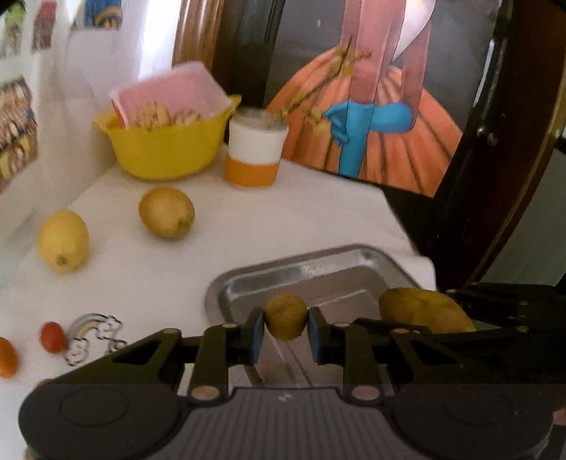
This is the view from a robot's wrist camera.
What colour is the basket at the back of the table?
Yellow
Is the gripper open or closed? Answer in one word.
Closed
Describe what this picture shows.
A black gripper holds a small round brownish fruit above a grey tray on a white table, with other round fruits and a basket nearby.
Estimate the distance between the camera and pixel (x=323, y=108).
655 mm
closer to camera: the spot near (x=83, y=329) or the metal tray near (x=320, y=264)?
the spot near (x=83, y=329)
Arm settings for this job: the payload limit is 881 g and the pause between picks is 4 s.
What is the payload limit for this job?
881 g
Depth of the yellow bowl near (x=161, y=150) from the viewer?
306 mm
How much distance separates the camera from the white tabletop near (x=143, y=286)?
215 mm
